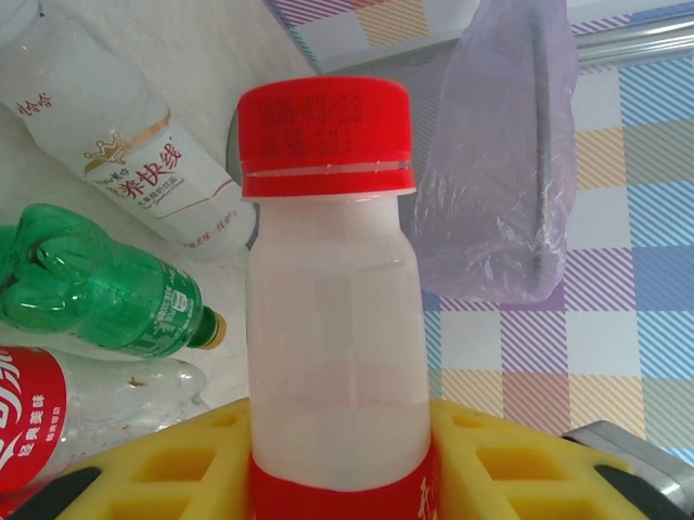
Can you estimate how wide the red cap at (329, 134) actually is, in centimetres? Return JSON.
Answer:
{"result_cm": 1.7}
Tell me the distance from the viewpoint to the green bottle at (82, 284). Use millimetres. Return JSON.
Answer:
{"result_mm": 203}
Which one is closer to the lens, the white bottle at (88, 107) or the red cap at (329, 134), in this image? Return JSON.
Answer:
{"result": "red cap"}
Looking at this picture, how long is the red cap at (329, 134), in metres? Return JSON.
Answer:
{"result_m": 0.028}
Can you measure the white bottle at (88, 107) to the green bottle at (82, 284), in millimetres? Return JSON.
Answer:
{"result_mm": 86}
